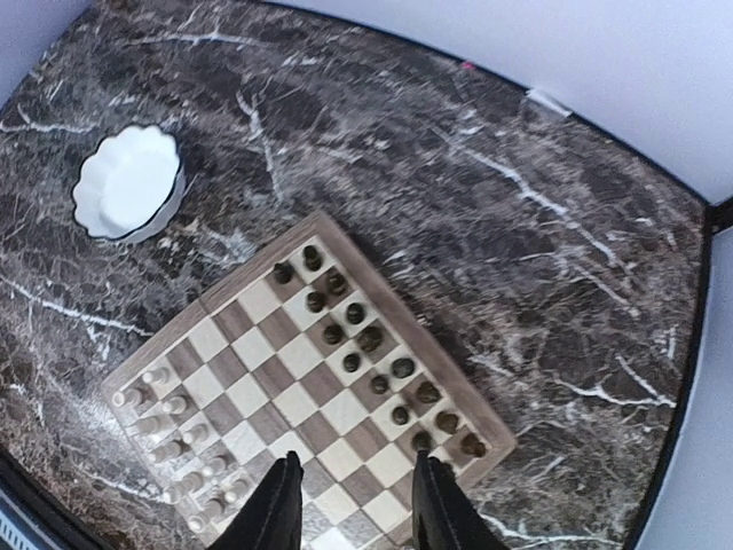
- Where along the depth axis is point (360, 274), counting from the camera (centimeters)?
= 35.2
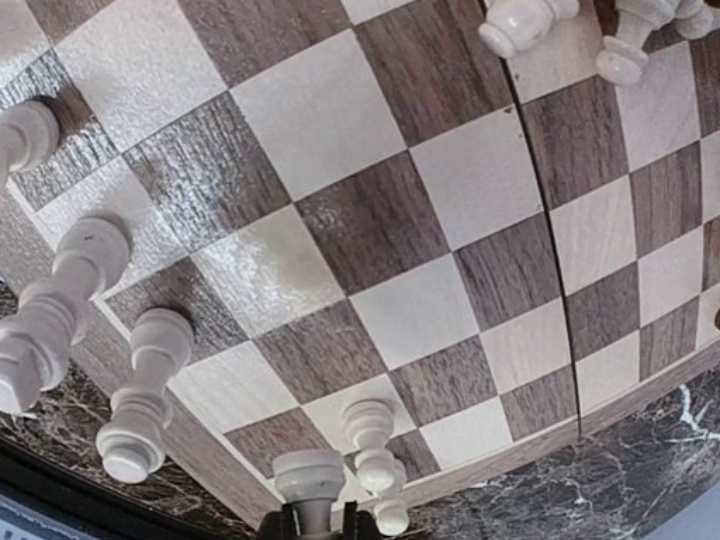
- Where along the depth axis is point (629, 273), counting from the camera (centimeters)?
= 13.8
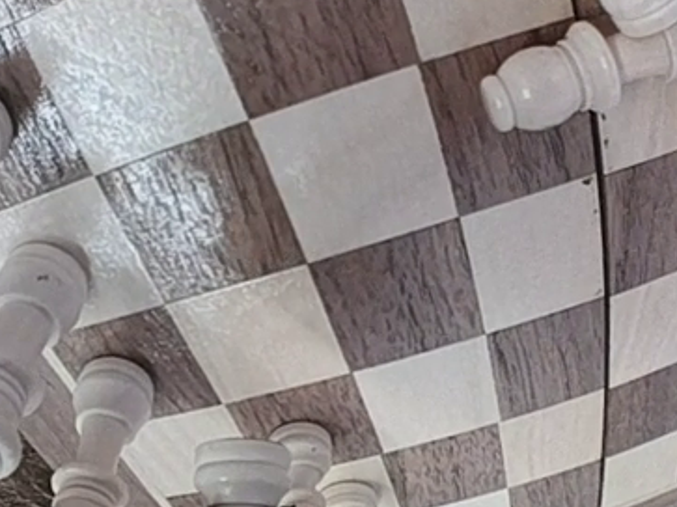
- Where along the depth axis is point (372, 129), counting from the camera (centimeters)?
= 10.6
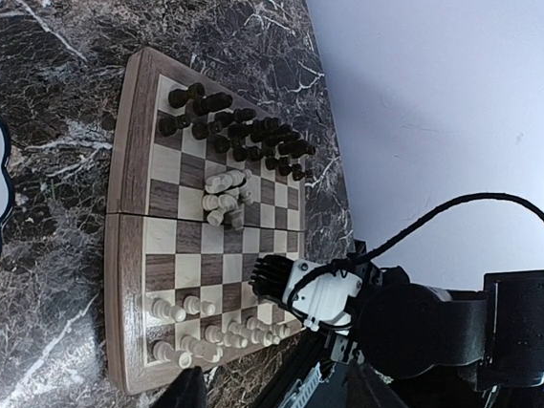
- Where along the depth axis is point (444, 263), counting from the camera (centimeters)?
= 70.9
